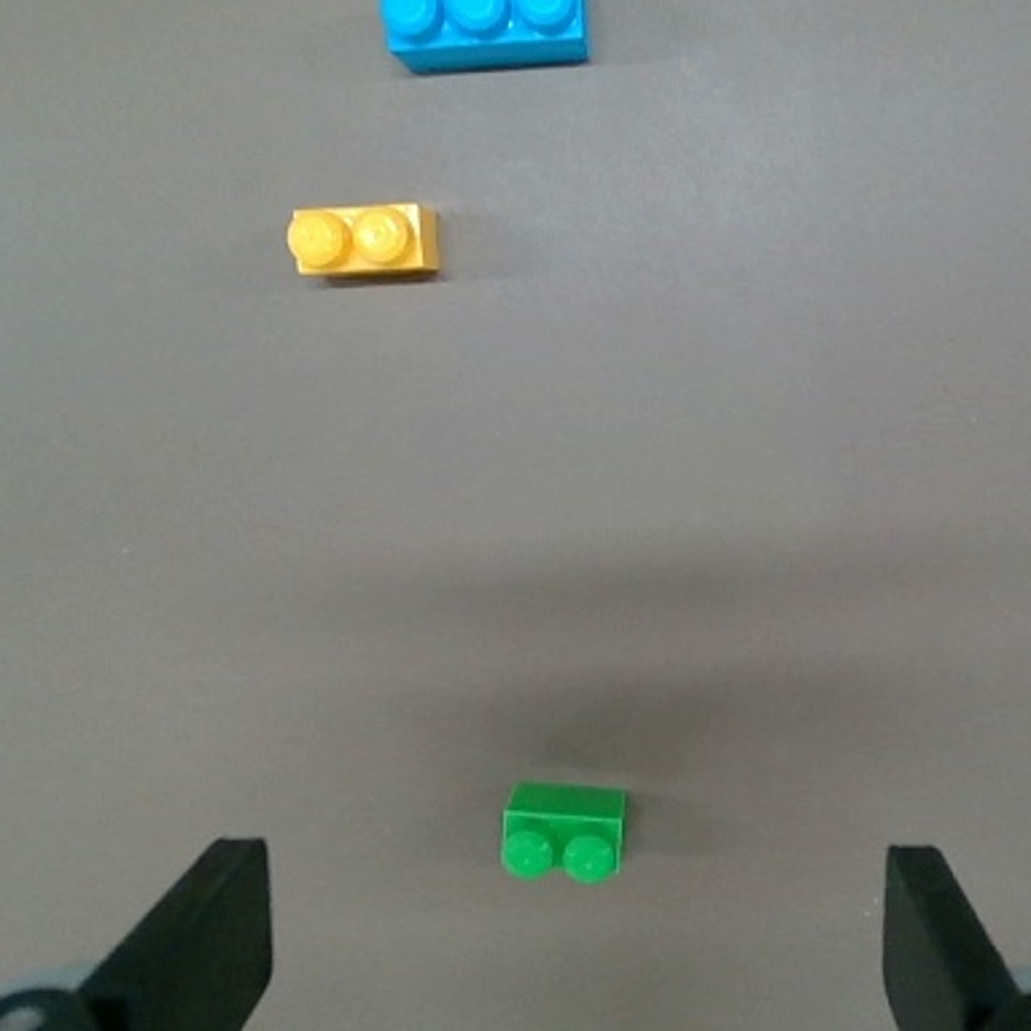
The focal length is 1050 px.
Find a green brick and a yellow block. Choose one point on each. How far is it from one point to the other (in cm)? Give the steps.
Green brick: at (561, 825), depth ≈ 54.7 cm
Yellow block: at (367, 238), depth ≈ 50.0 cm
Gap across the image ≈ 31.1 cm
Depth gap = 54.7 − 50.0 = 4.7 cm
Total distance = √(gap across the image² + depth gap²) = √(31.1² + 4.7²) = 31.5 cm
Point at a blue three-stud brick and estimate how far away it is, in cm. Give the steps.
Pixel: (469, 22)
Edge pixels: (387, 24), (585, 13)
Span in pixels = √((585 − 387)² + (24 − 13)²) = 198 px
Physical span ≈ 9.3 cm
Depth = focal length × physical span / span in pixels = 1050 × 9.3 / 198 = 49.3 cm
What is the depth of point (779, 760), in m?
0.579
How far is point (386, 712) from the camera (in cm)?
58.1
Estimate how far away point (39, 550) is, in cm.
57.4
